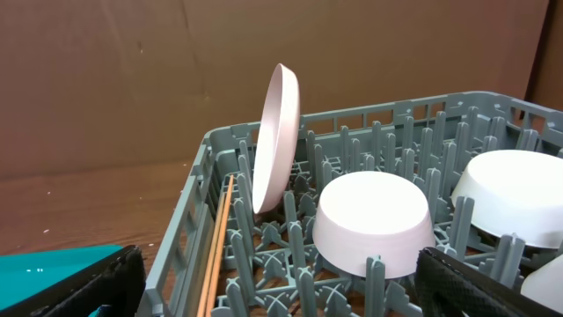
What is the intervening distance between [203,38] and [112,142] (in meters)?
0.31

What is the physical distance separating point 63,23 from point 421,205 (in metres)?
0.66

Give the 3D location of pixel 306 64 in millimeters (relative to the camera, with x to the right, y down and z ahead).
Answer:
(55, -183, 565)

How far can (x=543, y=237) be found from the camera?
0.24 metres

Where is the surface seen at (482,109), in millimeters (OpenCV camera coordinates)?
(337, -79, 468)

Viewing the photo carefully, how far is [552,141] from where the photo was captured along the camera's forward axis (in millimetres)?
371

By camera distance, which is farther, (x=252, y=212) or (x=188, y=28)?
(x=188, y=28)

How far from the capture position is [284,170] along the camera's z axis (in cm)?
28.1

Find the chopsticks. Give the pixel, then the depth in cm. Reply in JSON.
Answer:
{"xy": [218, 246], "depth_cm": 32.1}

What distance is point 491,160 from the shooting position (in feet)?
0.98

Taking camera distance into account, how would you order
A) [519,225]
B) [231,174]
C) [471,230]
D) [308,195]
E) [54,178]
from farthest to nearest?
[54,178]
[231,174]
[308,195]
[471,230]
[519,225]

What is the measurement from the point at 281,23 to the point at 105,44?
33.9cm

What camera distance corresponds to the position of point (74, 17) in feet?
1.70

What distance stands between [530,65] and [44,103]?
1.00 m

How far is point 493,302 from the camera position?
0.203ft

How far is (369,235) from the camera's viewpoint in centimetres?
23.6

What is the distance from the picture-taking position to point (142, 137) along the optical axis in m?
0.62

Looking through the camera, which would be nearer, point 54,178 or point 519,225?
point 519,225
